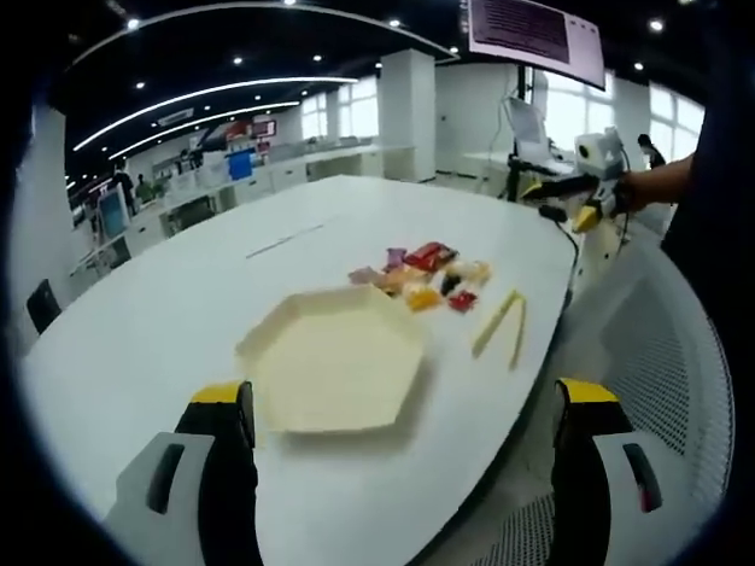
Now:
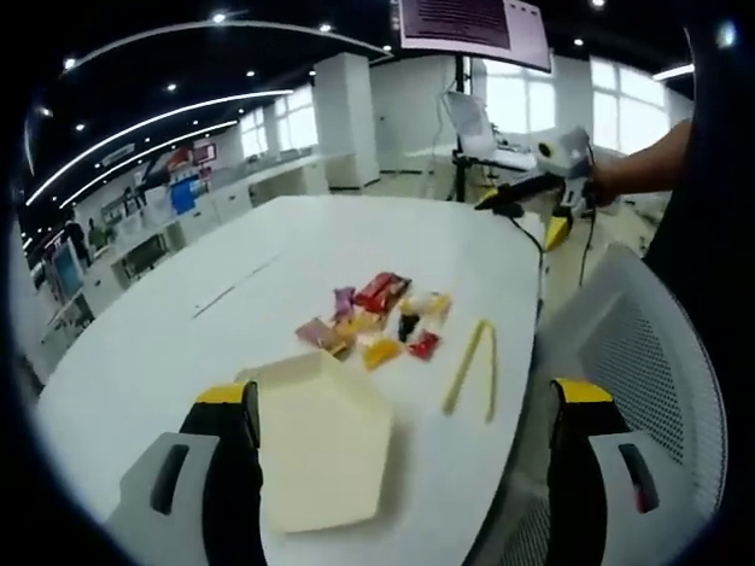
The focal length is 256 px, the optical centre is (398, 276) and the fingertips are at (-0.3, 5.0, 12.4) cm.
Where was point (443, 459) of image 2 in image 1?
[464, 394]
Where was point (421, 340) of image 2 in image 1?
[460, 296]
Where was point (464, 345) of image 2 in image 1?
[497, 307]
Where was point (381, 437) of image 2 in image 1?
[412, 364]
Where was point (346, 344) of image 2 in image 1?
[392, 290]
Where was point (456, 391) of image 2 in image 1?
[485, 341]
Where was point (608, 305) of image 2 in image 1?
[630, 288]
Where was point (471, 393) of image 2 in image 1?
[497, 345]
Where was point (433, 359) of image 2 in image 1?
[468, 313]
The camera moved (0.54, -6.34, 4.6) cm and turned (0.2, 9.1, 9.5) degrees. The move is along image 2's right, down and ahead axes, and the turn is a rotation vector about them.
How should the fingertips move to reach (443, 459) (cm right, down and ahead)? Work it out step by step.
Match in image 1: (464, 394)
Lens distortion: too large to triangulate
Estimated depth ≈ 19.4 cm
Right of the camera ≈ 4.3 cm
Down from the camera ≈ 17.4 cm
Offset = (right, down, depth) − fingertips = (4.3, 17.4, 19.4) − (-0.3, 5.0, 12.4) = (4.6, 12.4, 7.0) cm
Is that point where the fingertips would close? no
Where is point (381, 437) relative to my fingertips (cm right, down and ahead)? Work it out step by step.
Match in image 1: (412, 364)
Lens distortion: too large to triangulate
Estimated depth ≈ 21.3 cm
Right of the camera ≈ -1.6 cm
Down from the camera ≈ 15.7 cm
Offset = (right, down, depth) − fingertips = (-1.6, 15.7, 21.3) − (-0.3, 5.0, 12.4) = (-1.3, 10.7, 8.9) cm
Is that point where the fingertips would close? no
